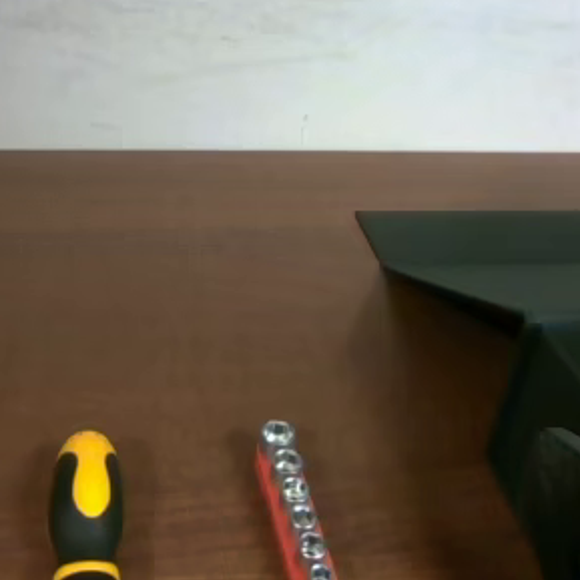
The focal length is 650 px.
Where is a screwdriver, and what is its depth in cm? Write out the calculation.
Pixel: (87, 502)
Endpoints: (49, 512), (123, 512)
Size in pixels = 123 - 49 = 74 px
Physical size: about 2.8 cm
Depth = focal length * physical size / size in pixels = 650 * 2.8 / 74 = 24.6 cm
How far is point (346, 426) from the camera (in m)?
0.331
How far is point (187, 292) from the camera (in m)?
0.425
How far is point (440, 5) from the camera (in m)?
0.574
